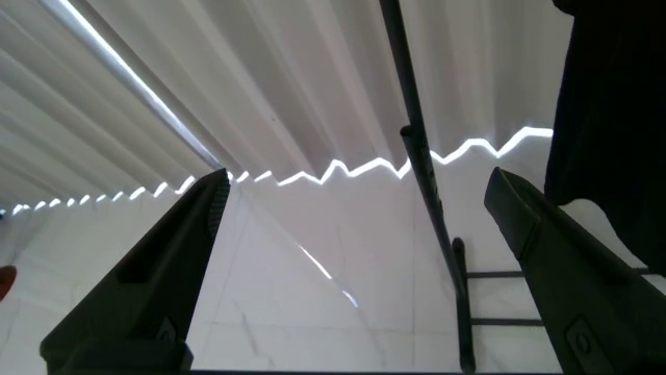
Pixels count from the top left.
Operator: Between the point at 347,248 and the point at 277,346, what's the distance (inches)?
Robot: It's about 16.7 inches.
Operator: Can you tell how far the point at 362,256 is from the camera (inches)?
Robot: 49.6 inches, roughly.
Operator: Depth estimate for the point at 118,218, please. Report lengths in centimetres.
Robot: Close to 179.8 centimetres.
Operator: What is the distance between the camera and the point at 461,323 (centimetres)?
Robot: It's 99.7 centimetres away.
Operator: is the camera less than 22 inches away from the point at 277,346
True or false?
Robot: false
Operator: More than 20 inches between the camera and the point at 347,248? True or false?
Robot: true
